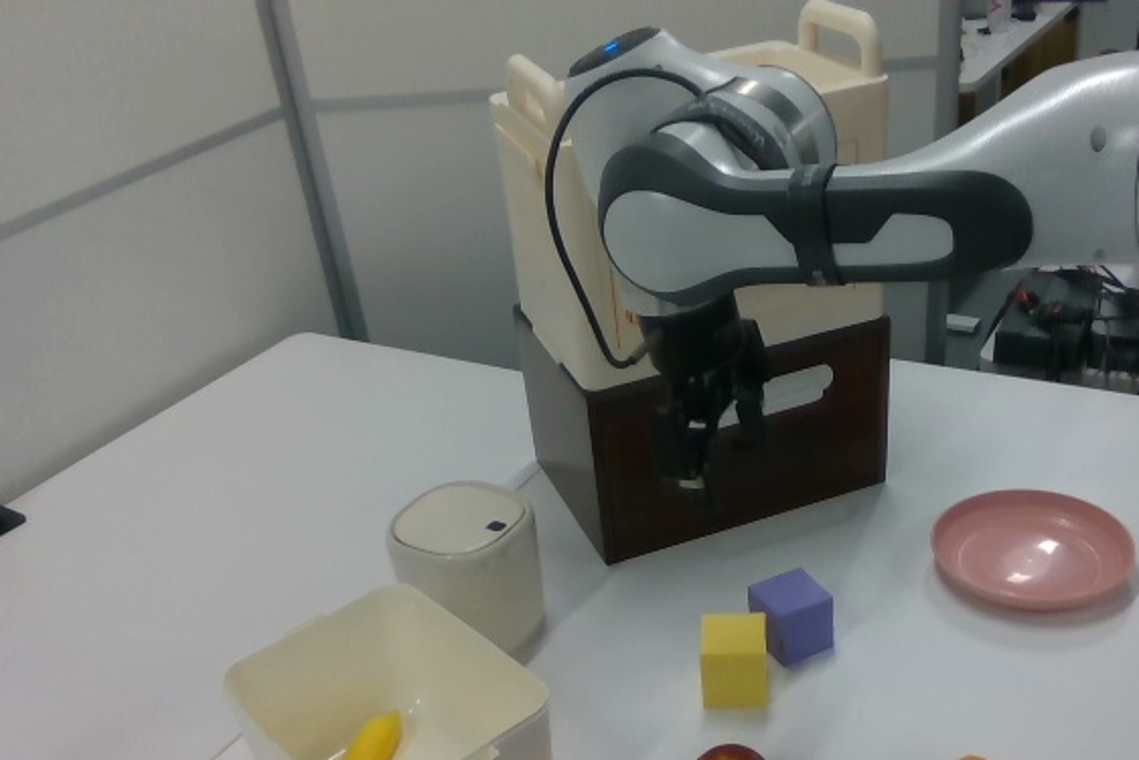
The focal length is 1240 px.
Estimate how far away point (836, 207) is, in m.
0.664
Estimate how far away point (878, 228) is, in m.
0.660
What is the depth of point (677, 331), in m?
0.888
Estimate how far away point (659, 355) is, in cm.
91.1
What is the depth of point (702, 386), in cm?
92.6
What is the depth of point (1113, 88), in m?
0.622
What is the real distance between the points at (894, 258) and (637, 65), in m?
0.231
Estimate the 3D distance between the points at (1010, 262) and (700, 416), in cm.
32.5
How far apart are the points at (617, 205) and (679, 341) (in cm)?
18.6
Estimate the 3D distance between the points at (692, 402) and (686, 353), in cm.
4.0
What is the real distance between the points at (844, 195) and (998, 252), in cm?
8.6
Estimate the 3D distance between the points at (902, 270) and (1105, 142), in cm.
11.8
